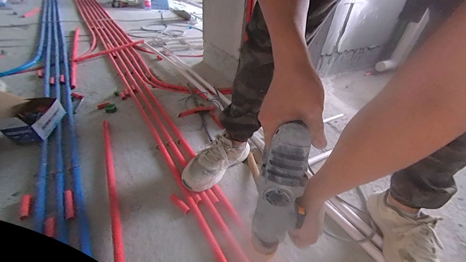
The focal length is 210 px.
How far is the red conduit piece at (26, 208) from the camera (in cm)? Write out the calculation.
Edges: (27, 194), (23, 220)
True size ≈ 7.0 cm
Apparent size = √((27 − 23)² + (220 − 194)²) = 26 px
Depth = focal length × true size / apparent size = 210 × 7.0 / 26 = 56.5 cm
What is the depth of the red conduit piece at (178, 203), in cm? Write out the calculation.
Edges: (171, 194), (188, 211)
True size ≈ 6.9 cm
Apparent size = √((188 − 171)² + (211 − 194)²) = 24 px
Depth = focal length × true size / apparent size = 210 × 6.9 / 24 = 60.4 cm
